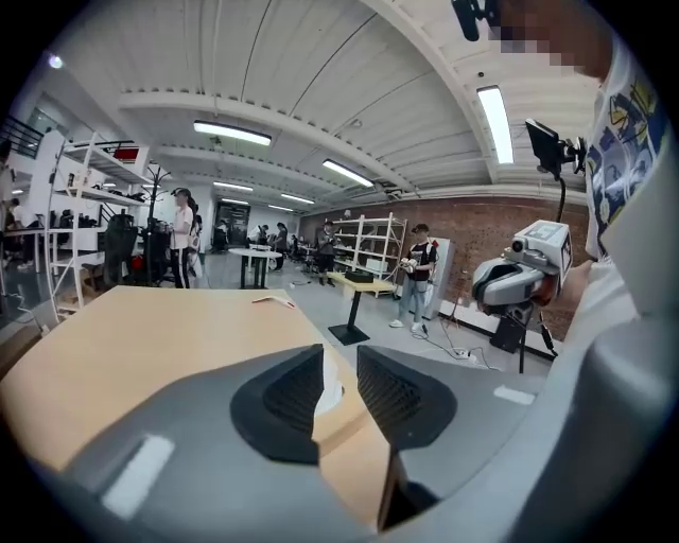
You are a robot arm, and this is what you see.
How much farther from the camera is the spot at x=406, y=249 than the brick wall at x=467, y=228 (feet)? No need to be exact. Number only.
4
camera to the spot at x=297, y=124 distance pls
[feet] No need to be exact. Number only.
6
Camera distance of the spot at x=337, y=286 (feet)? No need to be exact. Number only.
14
